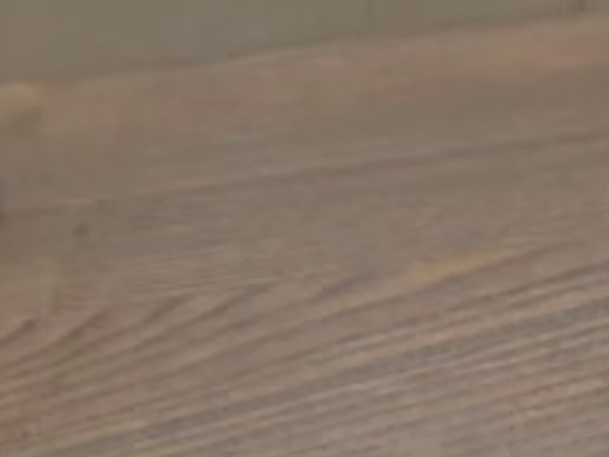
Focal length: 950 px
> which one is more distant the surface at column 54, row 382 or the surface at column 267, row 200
Farther: the surface at column 267, row 200
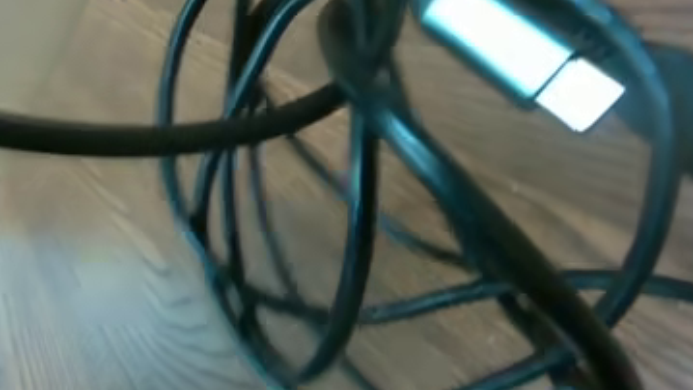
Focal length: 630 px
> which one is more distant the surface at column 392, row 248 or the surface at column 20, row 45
Farther: the surface at column 20, row 45
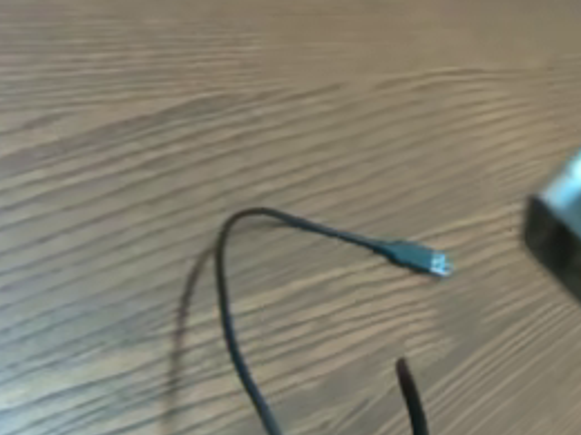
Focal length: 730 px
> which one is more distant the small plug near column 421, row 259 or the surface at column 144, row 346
Farther: the small plug near column 421, row 259
